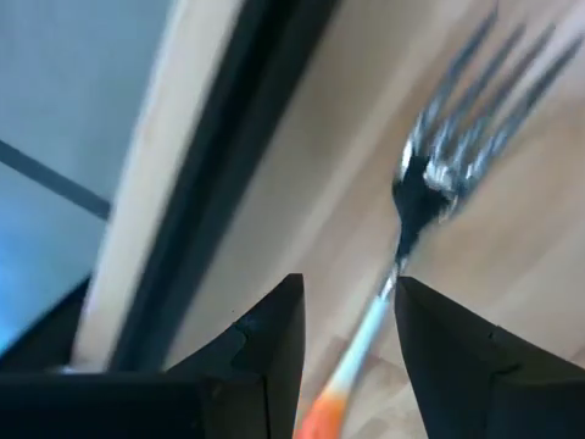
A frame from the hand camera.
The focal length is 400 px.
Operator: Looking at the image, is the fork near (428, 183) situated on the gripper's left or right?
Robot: Confirmed: right.
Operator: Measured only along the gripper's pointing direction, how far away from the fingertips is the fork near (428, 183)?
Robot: 0.026 m ahead.
